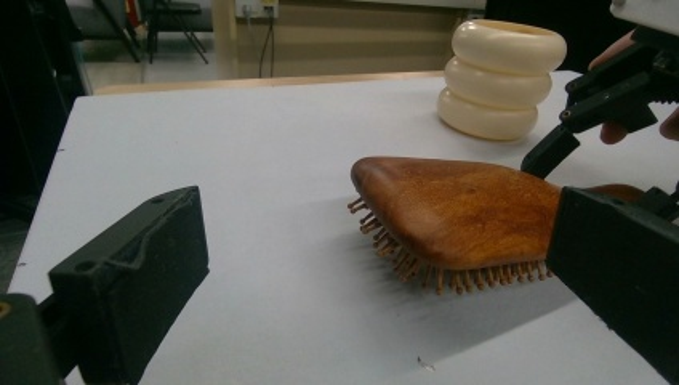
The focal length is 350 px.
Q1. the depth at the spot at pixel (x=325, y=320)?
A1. 6.3 in, roughly.

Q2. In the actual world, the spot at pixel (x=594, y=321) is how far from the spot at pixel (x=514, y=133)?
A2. About 8.5 in apart.

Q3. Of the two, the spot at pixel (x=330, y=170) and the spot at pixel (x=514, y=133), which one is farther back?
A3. The spot at pixel (x=514, y=133) is farther.

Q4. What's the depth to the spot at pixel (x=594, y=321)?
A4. That's 6.8 in.

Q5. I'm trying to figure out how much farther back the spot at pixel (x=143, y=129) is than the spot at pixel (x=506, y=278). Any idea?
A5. The spot at pixel (x=143, y=129) is 5.4 in farther back.

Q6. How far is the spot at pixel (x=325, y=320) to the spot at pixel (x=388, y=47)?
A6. ~69.2 in

